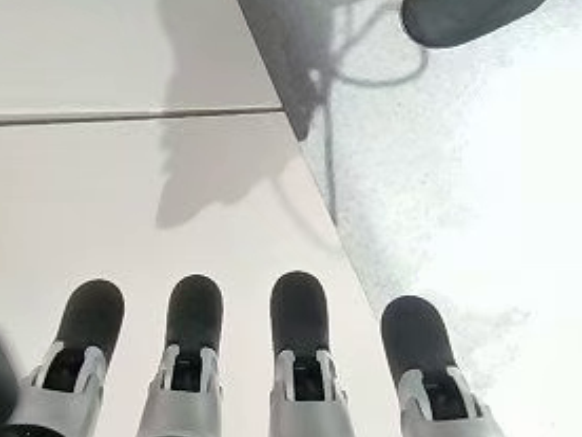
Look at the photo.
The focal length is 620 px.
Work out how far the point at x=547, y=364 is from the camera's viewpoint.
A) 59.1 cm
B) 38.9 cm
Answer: A) 59.1 cm
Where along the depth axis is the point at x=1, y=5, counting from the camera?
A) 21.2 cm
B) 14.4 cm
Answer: A) 21.2 cm
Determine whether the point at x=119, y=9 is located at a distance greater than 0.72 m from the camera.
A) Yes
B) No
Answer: B) No
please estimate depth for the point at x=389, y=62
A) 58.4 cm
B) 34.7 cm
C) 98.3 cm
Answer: A) 58.4 cm
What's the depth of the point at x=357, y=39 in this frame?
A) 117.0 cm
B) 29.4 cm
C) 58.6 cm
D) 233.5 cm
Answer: C) 58.6 cm
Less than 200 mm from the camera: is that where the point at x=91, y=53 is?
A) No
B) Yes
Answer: A) No
